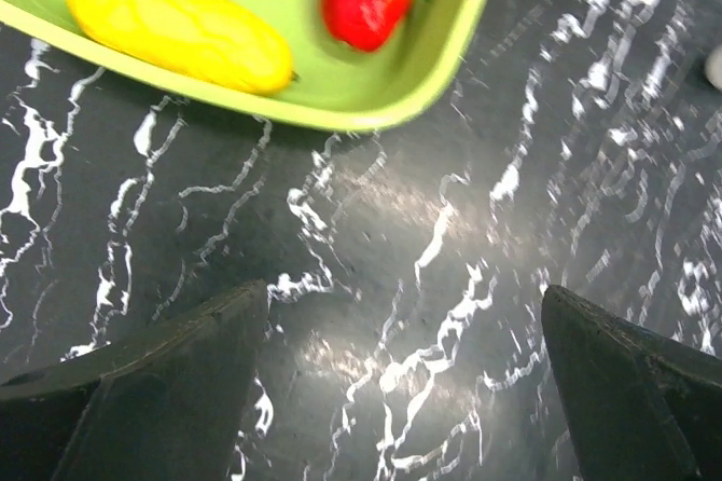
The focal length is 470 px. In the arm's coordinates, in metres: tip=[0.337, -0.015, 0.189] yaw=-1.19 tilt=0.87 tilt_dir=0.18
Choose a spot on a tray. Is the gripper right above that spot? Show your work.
Tray: at (359, 92)
Going straight down, the gripper lands at: (347, 257)
Gap right in the picture ≈ 0.006 m
Gap up in the picture ≈ 0.110 m
Picture right, in the arm's axes = (cos(yaw), sin(yaw)) = (cos(-1.19), sin(-1.19)) = (0.372, -0.928)
Picture up, in the arm's axes = (-sin(yaw), cos(yaw)) = (0.928, 0.372)
Move = gap right × picture right + gap up × picture up = 0.006 × (0.372, -0.928) + 0.110 × (0.928, 0.372) = (0.104, 0.035) m
Target = tip + move = (0.337, -0.015) + (0.104, 0.035) = (0.441, 0.020) m
Distance to move = √(0.104² + 0.035²) = 0.110 m
Lined up (within 0.02 m)? 0.110 ≥ 0.02, so no
